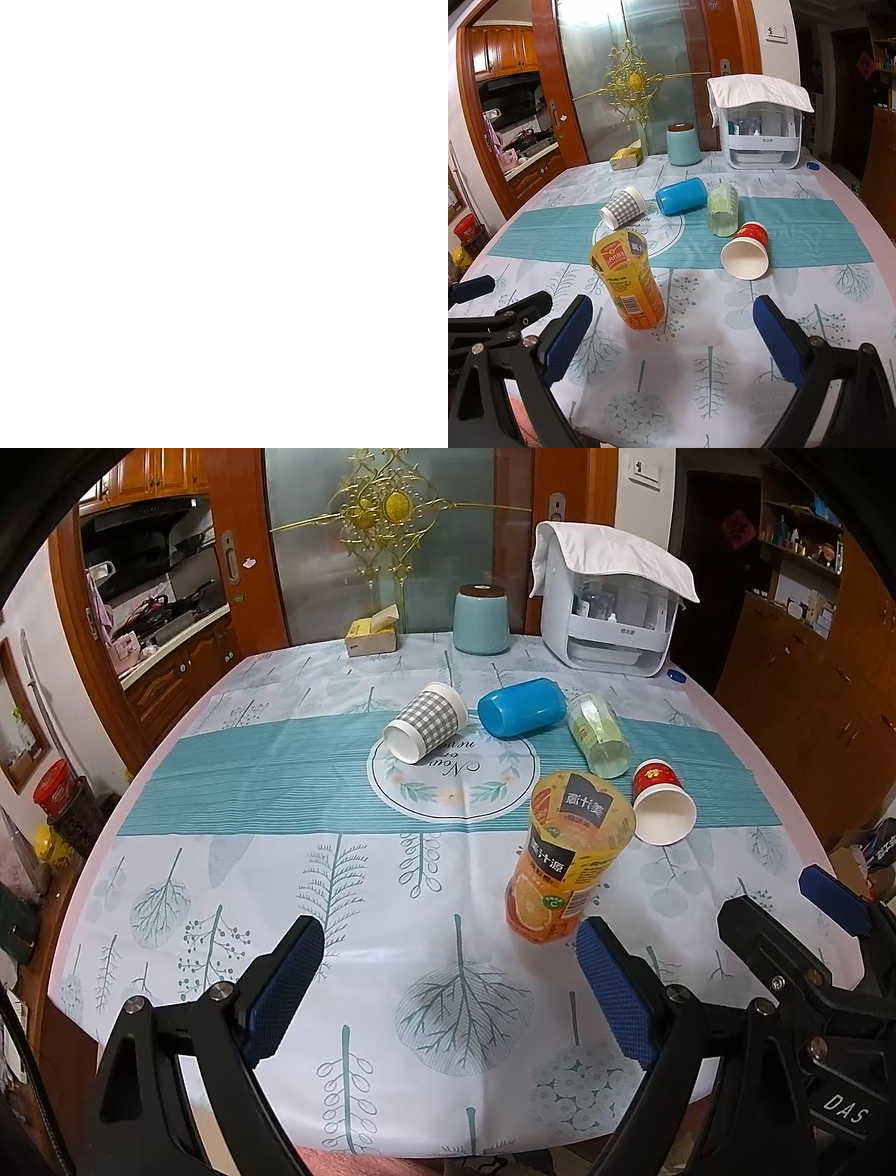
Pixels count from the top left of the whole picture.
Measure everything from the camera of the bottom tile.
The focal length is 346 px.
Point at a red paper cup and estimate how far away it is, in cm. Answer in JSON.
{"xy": [661, 803], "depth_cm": 29.9}
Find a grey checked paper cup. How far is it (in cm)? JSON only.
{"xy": [426, 722], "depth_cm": 36.6}
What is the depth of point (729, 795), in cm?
37.1
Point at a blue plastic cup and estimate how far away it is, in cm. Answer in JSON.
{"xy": [521, 707], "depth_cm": 39.9}
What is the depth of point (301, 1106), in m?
0.172
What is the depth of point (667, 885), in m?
0.289
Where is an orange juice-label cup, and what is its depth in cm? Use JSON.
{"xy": [566, 862], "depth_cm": 17.7}
